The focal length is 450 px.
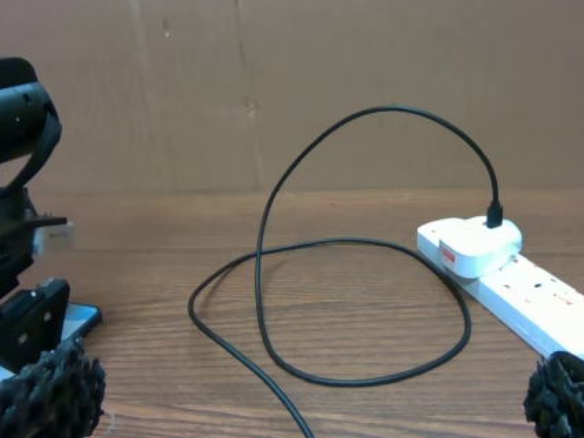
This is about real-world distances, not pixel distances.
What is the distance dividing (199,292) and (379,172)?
302mm

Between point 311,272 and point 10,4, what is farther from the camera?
point 10,4

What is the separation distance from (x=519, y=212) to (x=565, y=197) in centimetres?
8.0

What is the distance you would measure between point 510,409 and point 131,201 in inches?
21.85

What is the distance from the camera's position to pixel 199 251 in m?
0.516

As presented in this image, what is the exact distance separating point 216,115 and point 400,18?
10.61 inches

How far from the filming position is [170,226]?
0.579 meters

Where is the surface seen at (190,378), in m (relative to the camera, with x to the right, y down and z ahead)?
(-0.075, 0.120, 0.345)

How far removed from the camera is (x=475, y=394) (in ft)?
0.979

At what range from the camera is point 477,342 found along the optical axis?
34.1 centimetres

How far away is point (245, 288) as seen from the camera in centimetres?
44.2

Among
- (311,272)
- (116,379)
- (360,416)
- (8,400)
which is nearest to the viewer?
(8,400)

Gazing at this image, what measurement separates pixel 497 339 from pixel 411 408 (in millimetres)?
99

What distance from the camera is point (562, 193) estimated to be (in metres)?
0.550

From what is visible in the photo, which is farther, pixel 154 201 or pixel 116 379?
pixel 154 201

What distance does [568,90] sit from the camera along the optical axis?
519 millimetres

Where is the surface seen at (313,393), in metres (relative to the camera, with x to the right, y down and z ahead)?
(0.016, 0.123, 0.318)

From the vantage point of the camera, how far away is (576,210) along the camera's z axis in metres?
0.510

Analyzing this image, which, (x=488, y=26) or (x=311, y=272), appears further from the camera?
(x=488, y=26)

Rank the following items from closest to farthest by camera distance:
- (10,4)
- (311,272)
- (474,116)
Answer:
(311,272), (474,116), (10,4)

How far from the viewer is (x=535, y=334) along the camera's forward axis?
322 mm

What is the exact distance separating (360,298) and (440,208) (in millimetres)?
207

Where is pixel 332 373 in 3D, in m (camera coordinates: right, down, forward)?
(0.031, 0.114, 0.331)
